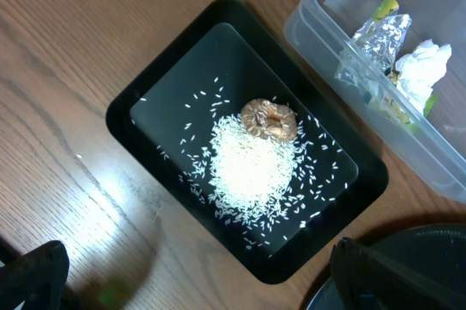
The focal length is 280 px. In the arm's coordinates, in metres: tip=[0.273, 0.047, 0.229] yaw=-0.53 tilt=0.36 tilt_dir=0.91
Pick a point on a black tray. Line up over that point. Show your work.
Black tray: at (226, 52)
Going straight down, the gripper lands at: (189, 164)
Offset right in the image ≈ 0.040 m
Offset up in the image ≈ 0.129 m
Image right, in the arm's axes = (cos(yaw), sin(yaw)) = (cos(-0.53), sin(-0.53)) = (0.863, -0.506)
Image up, in the arm's axes = (-sin(yaw), cos(yaw)) = (0.506, 0.863)
Move = offset right · image right + offset up · image up = 0.040 · (0.863, -0.506) + 0.129 · (0.506, 0.863) = (0.100, 0.091) m
New position = tip + move = (0.273, 0.047) + (0.100, 0.091) = (0.373, 0.138) m
Distance to move = √(0.100² + 0.091²) = 0.135 m
Lined up to begin with (within 0.02 m)? 0.135 ≥ 0.02, so no
